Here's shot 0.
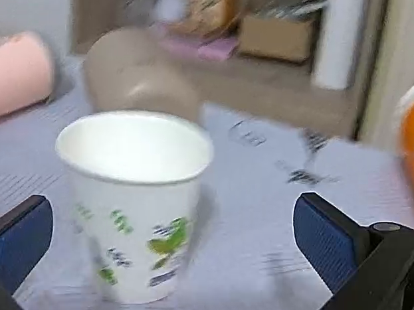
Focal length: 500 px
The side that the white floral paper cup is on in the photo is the left.
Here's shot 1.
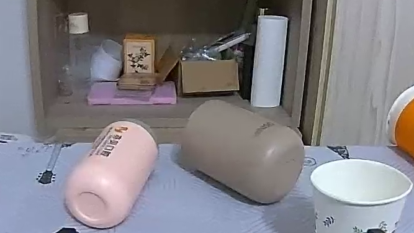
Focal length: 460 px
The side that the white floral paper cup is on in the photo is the right.
